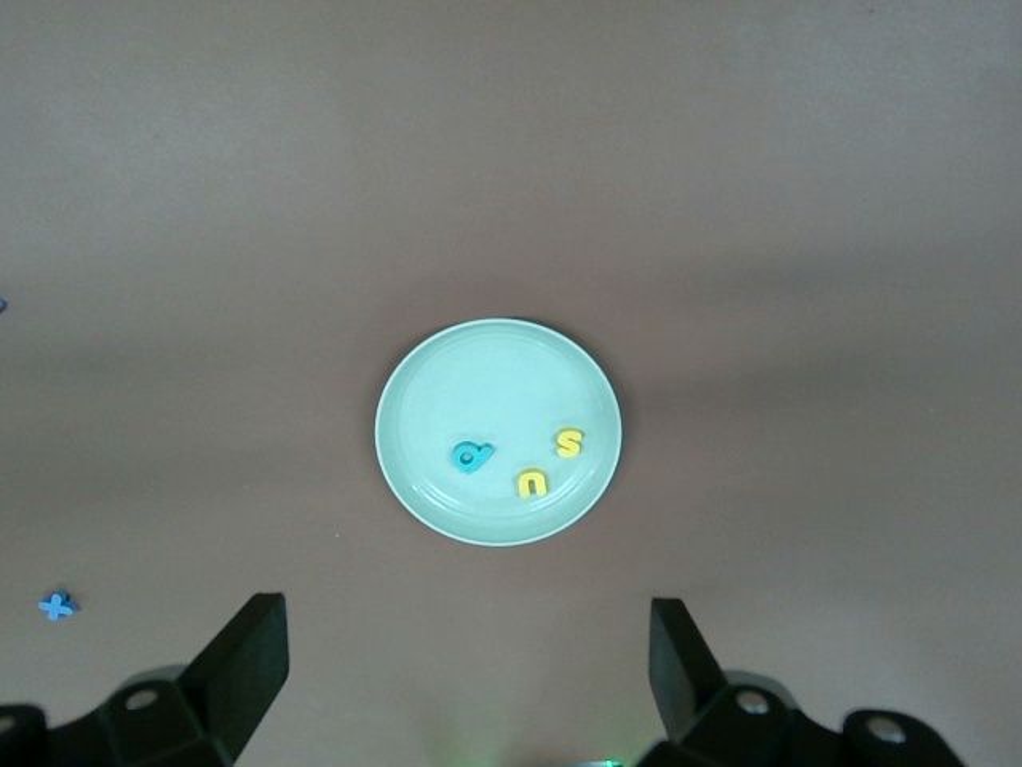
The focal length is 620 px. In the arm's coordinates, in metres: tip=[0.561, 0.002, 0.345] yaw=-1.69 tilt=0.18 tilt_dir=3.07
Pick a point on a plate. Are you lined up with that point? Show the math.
Plate: at (499, 416)
Where the gripper would land: (491, 336)
Offset right in the image ≈ 0.004 m
Offset up in the image ≈ -0.069 m
Image right, in the arm's axes = (cos(yaw), sin(yaw)) = (cos(-1.69), sin(-1.69)) = (-0.119, -0.993)
Image up, in the arm's axes = (-sin(yaw), cos(yaw)) = (0.993, -0.119)
Move = offset right · image right + offset up · image up = 0.004 · (-0.119, -0.993) + (-0.069) · (0.993, -0.119) = (-0.069, 0.004) m
New position = tip + move = (0.561, 0.002) + (-0.069, 0.004) = (0.492, 0.006) m
Distance to move = √((-0.069)² + 0.004²) = 0.069 m
Lined up (within 0.02 m)? 0.069 ≥ 0.02, so no
